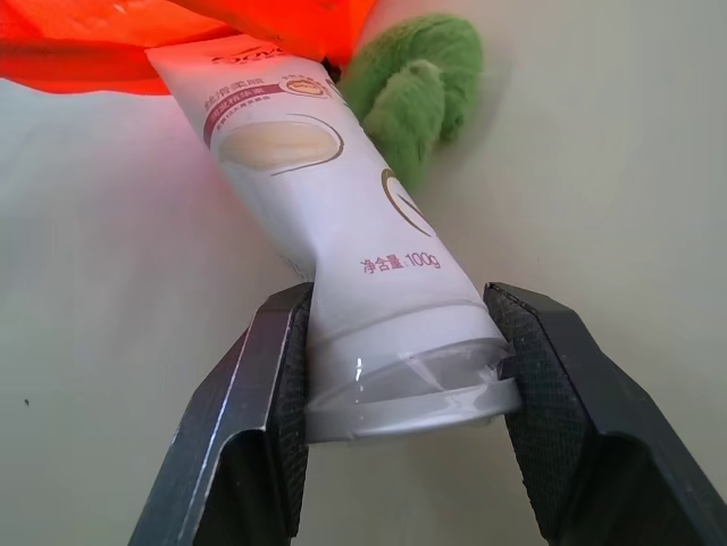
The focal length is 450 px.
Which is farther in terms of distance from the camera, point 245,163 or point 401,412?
point 245,163

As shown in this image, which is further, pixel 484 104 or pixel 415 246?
pixel 484 104

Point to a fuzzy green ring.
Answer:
[422,81]

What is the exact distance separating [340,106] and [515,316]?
7.3cm

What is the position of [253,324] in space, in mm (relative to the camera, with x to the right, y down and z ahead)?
(-17, 9, 75)

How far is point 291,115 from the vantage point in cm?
11.1

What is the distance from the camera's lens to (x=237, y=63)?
0.424 feet

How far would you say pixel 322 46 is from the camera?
0.443 ft

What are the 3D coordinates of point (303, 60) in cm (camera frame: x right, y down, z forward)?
(-1.6, -6.3, 13.2)

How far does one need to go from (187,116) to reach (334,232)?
72mm

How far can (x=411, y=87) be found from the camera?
135 millimetres

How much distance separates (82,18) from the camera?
0.141 meters

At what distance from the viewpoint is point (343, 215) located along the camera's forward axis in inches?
3.61

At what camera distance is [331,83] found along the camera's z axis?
0.128 m

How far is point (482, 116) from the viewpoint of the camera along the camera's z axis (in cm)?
13.8

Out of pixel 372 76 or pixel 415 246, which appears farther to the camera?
pixel 372 76

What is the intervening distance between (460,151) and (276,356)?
9.4cm

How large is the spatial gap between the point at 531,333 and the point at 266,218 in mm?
61
